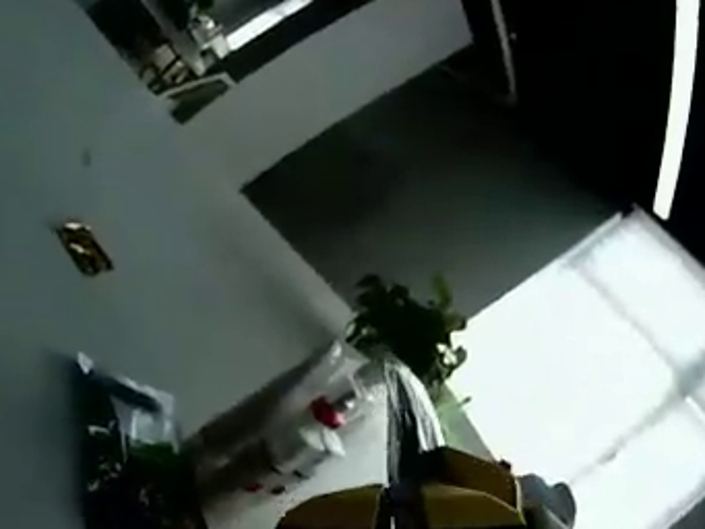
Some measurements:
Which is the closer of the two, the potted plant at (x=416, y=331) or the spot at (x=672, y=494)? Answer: The potted plant at (x=416, y=331).
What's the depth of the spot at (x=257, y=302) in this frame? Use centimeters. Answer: ~82.6 cm.
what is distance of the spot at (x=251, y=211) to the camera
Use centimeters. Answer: ~127.6 cm.
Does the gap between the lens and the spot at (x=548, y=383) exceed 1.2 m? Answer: Yes.
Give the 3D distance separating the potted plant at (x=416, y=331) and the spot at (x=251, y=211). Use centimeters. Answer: ~59.5 cm.
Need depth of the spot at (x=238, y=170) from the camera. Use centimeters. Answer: ~309.6 cm.
